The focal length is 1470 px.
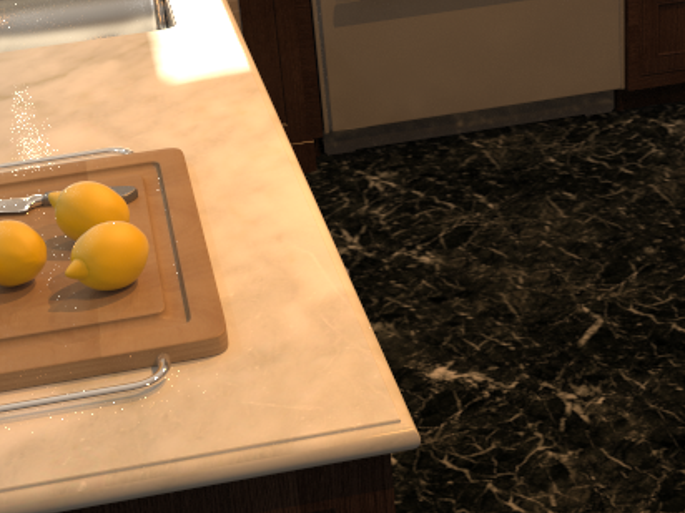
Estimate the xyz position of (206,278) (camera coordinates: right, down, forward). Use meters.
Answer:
(-0.15, 0.02, 1.59)

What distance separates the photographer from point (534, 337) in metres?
3.29

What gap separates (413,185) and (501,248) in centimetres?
50

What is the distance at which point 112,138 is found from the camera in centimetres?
207

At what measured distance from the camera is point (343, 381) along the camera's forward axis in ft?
4.62

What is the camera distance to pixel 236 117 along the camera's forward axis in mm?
2100

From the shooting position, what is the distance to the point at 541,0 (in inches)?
166

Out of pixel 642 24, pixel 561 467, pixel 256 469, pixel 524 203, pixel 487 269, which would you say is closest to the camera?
pixel 256 469

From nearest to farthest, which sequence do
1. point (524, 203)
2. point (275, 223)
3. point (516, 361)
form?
point (275, 223), point (516, 361), point (524, 203)

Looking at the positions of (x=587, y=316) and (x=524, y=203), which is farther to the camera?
(x=524, y=203)

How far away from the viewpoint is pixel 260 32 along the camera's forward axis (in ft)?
13.4

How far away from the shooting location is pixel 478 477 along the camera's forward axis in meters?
2.82

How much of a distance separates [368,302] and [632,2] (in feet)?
4.53

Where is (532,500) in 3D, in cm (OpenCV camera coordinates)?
(35, 46, 274)

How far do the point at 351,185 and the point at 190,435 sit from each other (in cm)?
286

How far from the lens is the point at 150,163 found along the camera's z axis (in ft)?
6.29

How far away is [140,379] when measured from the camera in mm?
1444

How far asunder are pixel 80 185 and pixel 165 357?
31cm

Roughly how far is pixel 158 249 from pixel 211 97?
0.55 m

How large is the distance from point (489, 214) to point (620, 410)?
1.02m

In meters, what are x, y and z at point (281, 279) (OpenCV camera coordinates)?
(-0.07, 0.03, 1.62)

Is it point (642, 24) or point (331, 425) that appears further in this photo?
point (642, 24)

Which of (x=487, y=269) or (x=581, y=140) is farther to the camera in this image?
(x=581, y=140)
